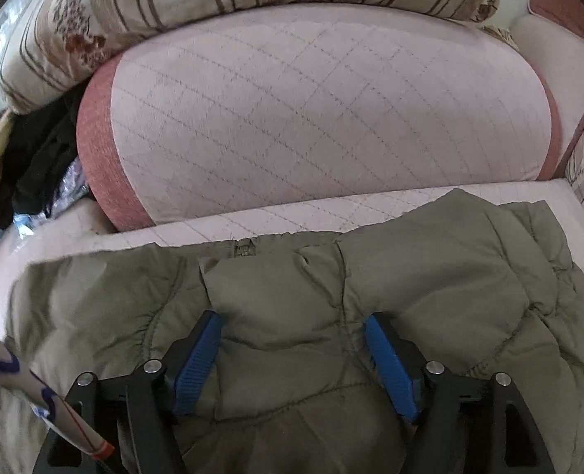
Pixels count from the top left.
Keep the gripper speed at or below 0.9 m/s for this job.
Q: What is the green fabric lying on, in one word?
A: Furniture
Q: Between the spot at [100, 235] and the spot at [359, 262], what's closest to the camera?
A: Of the spot at [100, 235] and the spot at [359, 262], the camera is closer to the spot at [359, 262].
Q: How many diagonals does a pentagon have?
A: Five diagonals
Q: Let me know the depth of the spot at [373, 230]. Answer in cm. Roughly is fine.
A: The distance between the camera and the spot at [373, 230] comes out to 15 cm.
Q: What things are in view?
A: There is olive-green fabric, pale quilted upholstery with reddish trim, dark material, something shiny and clear, a striped stick-like item and two gripper fingers.
Q: What is the depth value of the spot at [334, 278]? Answer in cm. Roughly is fine.
A: From the viewpoint of this photo, the spot at [334, 278] is 13 cm away.
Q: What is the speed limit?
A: The gripper speed limit is 0.9 m/s.
Q: Looking at this photo, is the spot at [222, 418] farther from the camera than the point seen at [442, 278]? Answer yes or no.
A: No
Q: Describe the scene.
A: A rumpled olive-green piece of fabric, perhaps clothing, lies across a pale quilted piece of furniture with reddish trim. Two black gripper fingers with blue pads reach in from the bottom edge. Some dark material and something shiny and clear are at the left.
